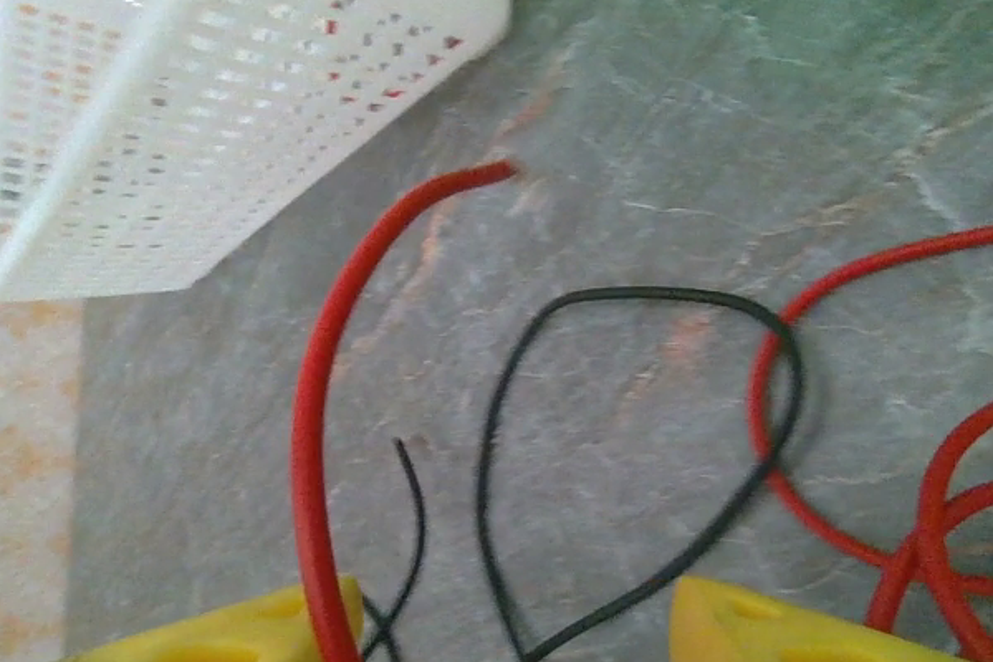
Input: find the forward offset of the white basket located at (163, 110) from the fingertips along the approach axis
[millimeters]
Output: 136 millimeters
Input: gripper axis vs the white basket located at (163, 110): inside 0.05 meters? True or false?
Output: false
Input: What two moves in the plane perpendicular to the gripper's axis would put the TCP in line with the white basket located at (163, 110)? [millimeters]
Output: left: 106 millimeters / up: 57 millimeters
